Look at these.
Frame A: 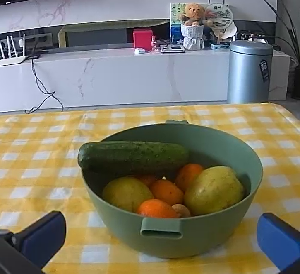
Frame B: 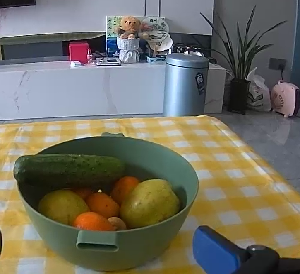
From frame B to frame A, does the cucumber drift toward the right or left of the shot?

right

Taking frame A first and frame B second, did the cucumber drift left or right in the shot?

left

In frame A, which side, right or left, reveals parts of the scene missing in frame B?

left

